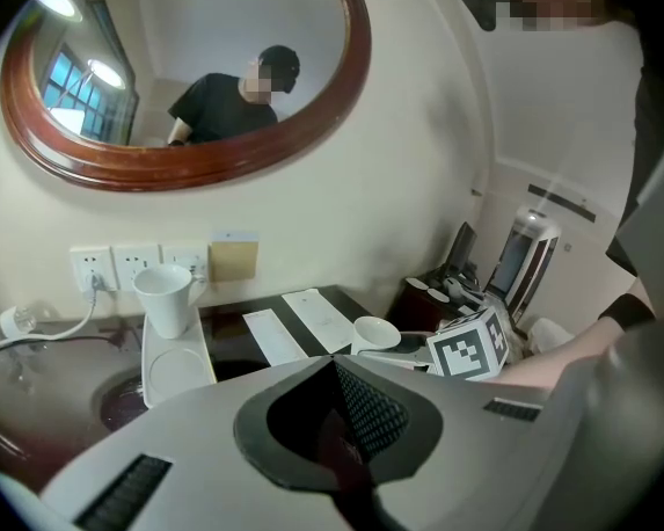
hey which is further back, point (204, 358) or the cup @ (377, 334)
Tell me briefly. Looks like the cup @ (377, 334).
Less than 70cm between the lens and point (394, 140)? Yes.
What is the depth value of point (468, 155) in cm? Tell me briefly. Approximately 109.1cm.
How far back from point (216, 333) is point (311, 277) along the optical axis in cm? Tell me briefly. The gap is 24.4cm.
